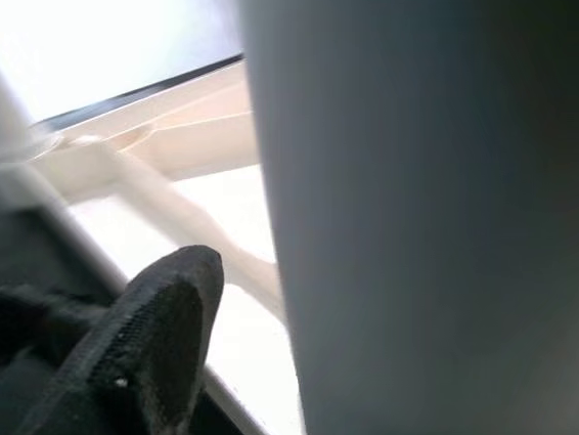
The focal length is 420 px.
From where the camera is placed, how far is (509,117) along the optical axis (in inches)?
2.36

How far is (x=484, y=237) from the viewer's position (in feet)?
0.222

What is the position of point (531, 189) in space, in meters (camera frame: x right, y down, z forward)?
(0.037, -0.004, 0.062)

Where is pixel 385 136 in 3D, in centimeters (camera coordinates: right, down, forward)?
(1.7, -1.5, 7.4)

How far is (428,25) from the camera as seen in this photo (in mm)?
63

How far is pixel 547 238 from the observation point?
0.212 feet

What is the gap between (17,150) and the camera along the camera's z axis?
28.9 centimetres

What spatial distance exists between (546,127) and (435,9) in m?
0.024

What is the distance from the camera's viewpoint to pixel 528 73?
0.058 meters

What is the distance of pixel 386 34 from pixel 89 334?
0.070 m

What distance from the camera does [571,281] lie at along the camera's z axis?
0.216 feet

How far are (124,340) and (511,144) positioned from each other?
6.4 centimetres

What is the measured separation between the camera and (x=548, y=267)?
0.066m

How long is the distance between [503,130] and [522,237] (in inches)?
0.70

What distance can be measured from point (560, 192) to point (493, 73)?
0.021 m

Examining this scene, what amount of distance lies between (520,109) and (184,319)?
0.201 feet

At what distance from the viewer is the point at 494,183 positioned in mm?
64

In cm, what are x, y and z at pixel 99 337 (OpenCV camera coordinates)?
(-2.9, 1.8, 6.5)
